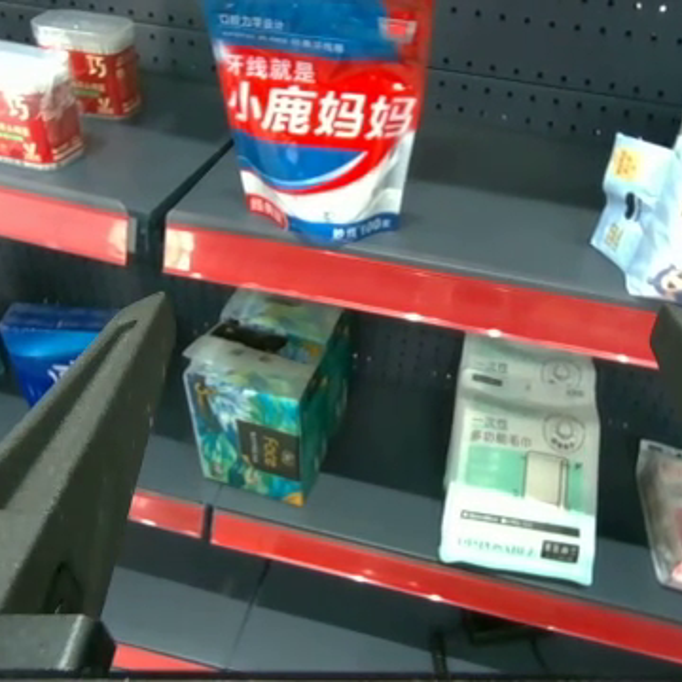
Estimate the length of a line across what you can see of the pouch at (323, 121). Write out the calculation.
Real span ≈ 13.6 cm
Endpoints: (228, 121), (417, 121)
Apparent span = 417 - 228 = 189 px
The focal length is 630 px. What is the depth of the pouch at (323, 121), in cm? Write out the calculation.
Distance from the camera = focal length · real span / apparent span = 630 · 13.6 / 189 = 45.3 cm
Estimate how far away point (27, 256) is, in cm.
85.2
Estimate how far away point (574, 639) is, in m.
0.99
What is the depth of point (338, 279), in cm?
47.6
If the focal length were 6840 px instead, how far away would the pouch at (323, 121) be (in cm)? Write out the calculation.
Distance from the camera = focal length · real span / apparent span = 6840 · 13.6 / 189 = 492.2 cm
